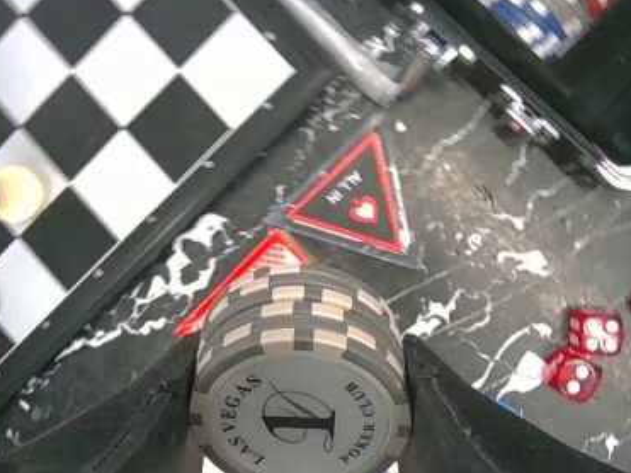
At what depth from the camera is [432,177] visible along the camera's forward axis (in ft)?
0.973

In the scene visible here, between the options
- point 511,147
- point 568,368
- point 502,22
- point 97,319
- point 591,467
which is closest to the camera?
point 591,467

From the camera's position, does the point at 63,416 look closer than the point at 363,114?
No

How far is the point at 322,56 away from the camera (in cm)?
28.4

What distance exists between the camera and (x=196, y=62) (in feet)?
0.955

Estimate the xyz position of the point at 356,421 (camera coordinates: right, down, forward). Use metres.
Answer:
(0.007, 0.033, 0.117)

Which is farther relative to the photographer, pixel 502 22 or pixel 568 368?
pixel 568 368

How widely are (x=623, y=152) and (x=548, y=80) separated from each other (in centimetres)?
3.8

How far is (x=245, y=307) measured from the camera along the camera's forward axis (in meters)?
0.119

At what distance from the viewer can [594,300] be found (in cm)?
28.6

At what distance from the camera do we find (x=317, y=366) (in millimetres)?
110

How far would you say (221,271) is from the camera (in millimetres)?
311

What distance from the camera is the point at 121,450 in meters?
0.082

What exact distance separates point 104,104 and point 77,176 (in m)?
0.034

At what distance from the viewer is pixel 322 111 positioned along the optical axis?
0.996ft

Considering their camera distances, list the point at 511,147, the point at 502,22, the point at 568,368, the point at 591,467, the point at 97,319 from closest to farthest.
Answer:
the point at 591,467 < the point at 502,22 < the point at 568,368 < the point at 511,147 < the point at 97,319

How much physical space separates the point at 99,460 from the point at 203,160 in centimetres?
22.3

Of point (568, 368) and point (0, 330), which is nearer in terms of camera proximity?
point (568, 368)

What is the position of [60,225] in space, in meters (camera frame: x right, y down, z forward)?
(-0.116, -0.005, 0.301)

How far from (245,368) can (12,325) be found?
9.24 inches

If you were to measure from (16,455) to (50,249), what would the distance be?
0.238m

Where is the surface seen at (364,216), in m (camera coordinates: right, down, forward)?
(0.021, -0.008, 0.292)
